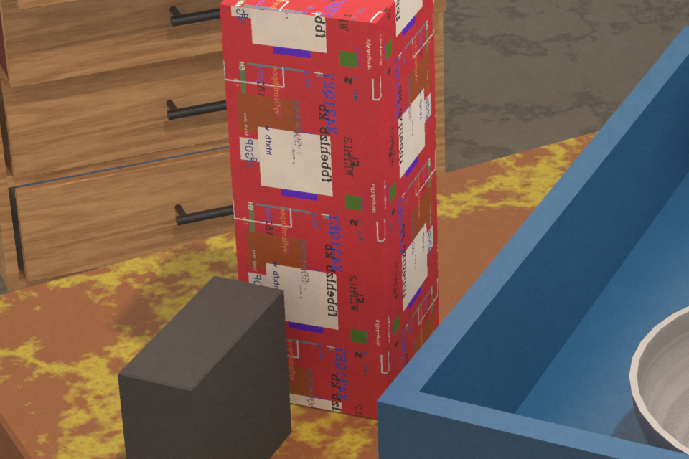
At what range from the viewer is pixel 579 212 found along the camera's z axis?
97.6 centimetres

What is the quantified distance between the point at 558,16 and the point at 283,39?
2190 mm

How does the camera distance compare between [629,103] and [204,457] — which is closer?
[204,457]

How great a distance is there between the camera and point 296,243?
0.919 meters

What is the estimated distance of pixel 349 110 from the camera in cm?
87.8

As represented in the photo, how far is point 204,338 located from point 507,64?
6.746 ft

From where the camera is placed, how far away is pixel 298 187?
0.905 m

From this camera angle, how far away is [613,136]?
101.5 centimetres

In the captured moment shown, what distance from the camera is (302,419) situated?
95.1 cm

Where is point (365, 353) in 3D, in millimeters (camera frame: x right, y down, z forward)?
(9, 54, 933)

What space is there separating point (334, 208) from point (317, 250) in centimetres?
2.3

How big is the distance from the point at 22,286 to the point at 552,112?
74.5 cm

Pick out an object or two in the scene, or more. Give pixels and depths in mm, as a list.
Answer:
- box [336, 183]: 897 mm

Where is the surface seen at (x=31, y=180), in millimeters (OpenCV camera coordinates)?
(-341, -54, 2359)

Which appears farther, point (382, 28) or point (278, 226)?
point (278, 226)

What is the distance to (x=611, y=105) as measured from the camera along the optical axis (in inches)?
109.27

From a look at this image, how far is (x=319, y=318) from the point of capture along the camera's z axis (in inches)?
36.74

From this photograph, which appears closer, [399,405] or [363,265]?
[399,405]
